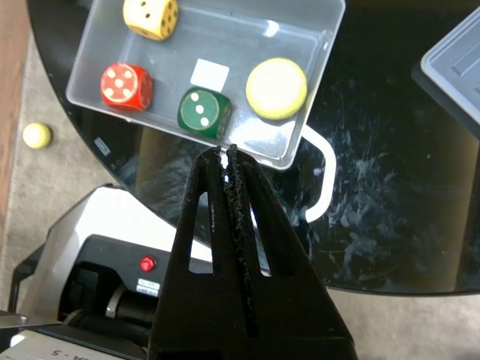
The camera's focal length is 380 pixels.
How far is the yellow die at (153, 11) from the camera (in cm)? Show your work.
Real span ≈ 6.7 cm
Edge pixels: (124, 0), (177, 21)
Apparent span = sqrt((177 - 124)^2 + (21 - 0)^2) = 57 px
Distance = focal length * real span / apparent span = 380 * 6.7 / 57 = 44.7 cm
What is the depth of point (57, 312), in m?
0.713
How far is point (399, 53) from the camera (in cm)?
40.8
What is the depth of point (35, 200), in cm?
100.5
